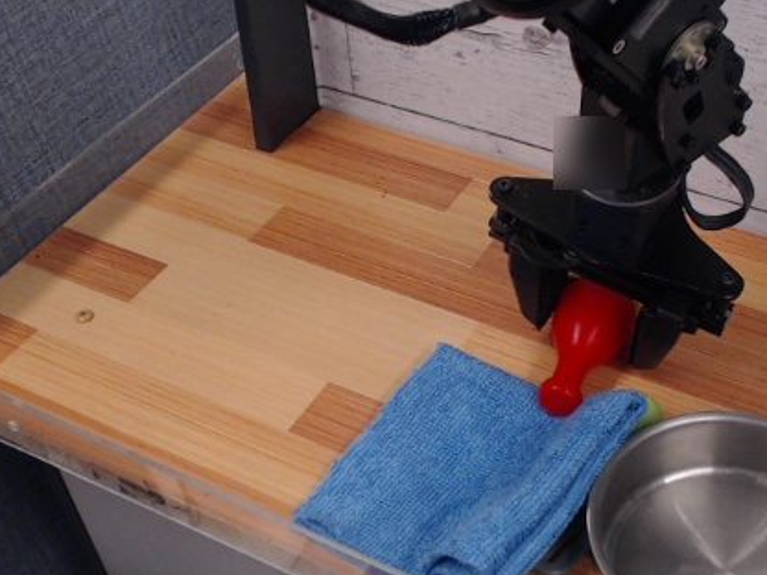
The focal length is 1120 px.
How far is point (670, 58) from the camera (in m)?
0.31
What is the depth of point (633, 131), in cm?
34.8
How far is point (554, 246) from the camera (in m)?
0.44
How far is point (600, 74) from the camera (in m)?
0.35
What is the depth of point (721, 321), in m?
0.42
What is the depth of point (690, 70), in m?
0.32
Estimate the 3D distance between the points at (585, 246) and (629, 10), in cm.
13.6
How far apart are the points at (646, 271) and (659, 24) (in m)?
0.13
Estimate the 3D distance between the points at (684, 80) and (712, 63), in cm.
1.2
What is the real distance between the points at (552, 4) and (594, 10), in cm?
3.1
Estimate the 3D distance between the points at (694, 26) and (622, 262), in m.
0.12
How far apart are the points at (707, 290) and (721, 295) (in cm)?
0.6
